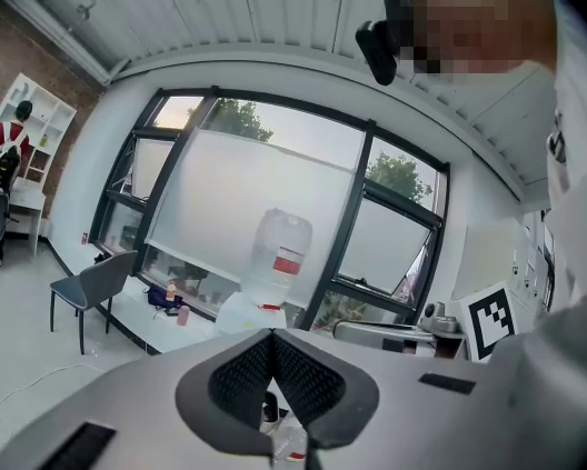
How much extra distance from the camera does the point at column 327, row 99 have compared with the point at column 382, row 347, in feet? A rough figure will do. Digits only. 4
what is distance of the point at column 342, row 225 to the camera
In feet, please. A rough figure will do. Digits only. 4
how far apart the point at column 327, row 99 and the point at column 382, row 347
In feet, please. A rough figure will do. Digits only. 6
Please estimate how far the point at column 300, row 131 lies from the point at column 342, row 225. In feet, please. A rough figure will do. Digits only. 3
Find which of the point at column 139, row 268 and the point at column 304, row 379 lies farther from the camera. point at column 139, row 268
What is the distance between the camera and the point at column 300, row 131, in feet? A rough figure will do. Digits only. 5
